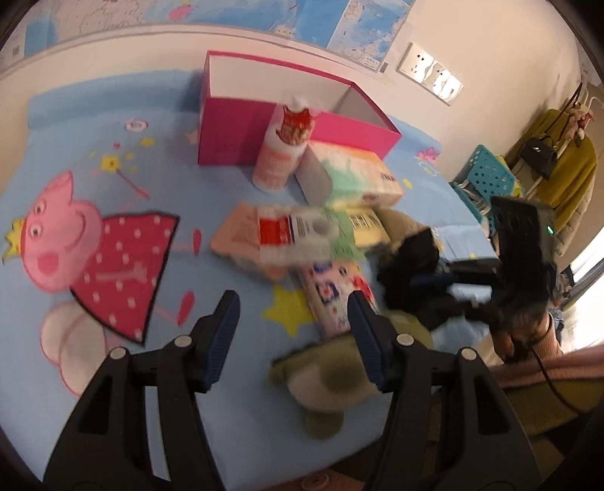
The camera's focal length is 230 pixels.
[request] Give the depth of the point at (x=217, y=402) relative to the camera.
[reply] 12.9 centimetres
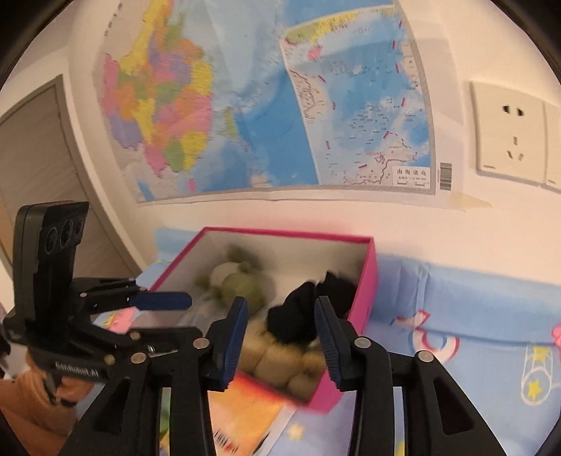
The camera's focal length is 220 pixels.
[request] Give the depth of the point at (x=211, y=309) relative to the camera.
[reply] 32.6 centimetres
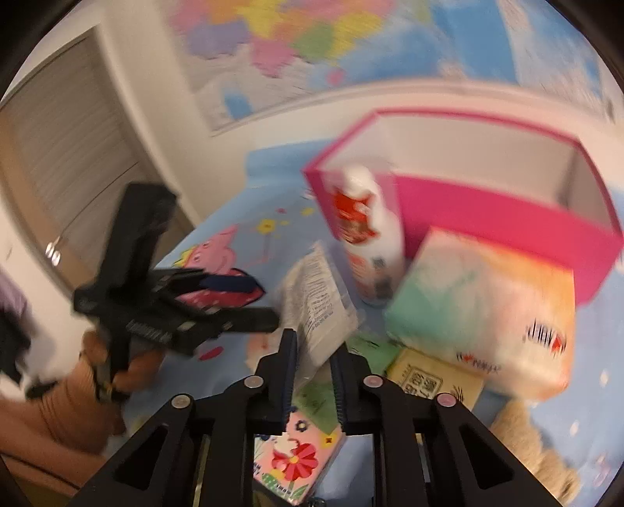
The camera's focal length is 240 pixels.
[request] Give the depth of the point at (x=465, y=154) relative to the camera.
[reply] 22.5 centimetres
